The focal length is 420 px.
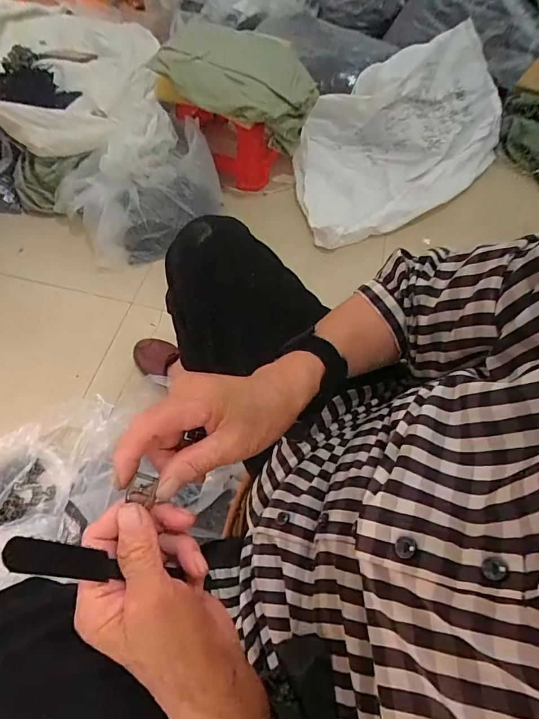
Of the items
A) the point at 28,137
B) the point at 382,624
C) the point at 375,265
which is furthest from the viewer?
the point at 375,265

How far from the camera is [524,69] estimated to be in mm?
1457

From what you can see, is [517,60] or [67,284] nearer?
[67,284]

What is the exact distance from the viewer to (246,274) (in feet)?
1.811

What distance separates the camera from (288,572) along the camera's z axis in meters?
0.330

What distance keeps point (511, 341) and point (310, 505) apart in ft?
0.666

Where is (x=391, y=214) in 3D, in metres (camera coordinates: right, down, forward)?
(0.348, -0.414, 1.194)

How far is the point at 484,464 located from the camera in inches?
9.70

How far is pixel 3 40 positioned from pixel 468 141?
156.8cm

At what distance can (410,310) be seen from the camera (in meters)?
0.378

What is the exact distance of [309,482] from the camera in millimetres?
373

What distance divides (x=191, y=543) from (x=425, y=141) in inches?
57.69

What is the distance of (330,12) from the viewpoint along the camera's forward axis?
5.049 feet

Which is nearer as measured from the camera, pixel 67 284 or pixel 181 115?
pixel 67 284

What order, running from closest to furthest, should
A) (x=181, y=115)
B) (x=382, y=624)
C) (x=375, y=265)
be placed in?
(x=382, y=624) → (x=181, y=115) → (x=375, y=265)

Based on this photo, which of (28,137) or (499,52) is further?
(499,52)

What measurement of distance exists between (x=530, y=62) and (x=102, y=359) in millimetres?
1768

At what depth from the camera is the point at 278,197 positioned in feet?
4.271

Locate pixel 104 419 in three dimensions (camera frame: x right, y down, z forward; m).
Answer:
(-0.321, 0.117, 0.810)

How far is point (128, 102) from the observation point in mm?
1110

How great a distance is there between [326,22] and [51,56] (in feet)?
3.116

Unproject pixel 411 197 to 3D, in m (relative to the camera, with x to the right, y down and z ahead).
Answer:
(0.431, -0.491, 1.266)

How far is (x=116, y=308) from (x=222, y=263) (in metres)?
0.622
